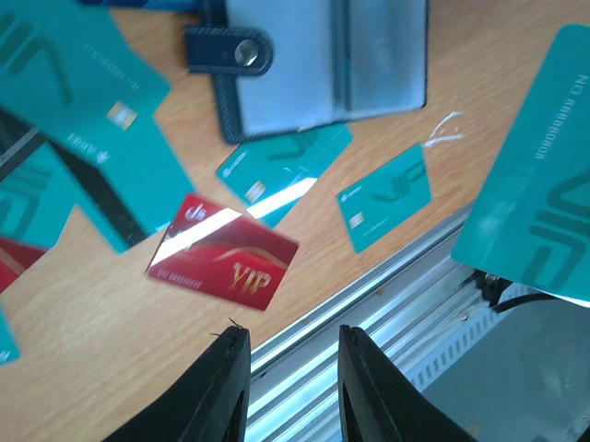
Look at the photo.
(1) Suppose a pointer is wrongly resting on the teal VIP card located at (380,202) instead of the red VIP card located at (216,252). To fix it, should it slide left or right in the picture?
Solution: left
(2) When swapping the red VIP card located at (216,252) and the teal VIP card located at (380,202), which object travels toward the left of the frame: the red VIP card located at (216,252) or the teal VIP card located at (380,202)?
Solution: the teal VIP card
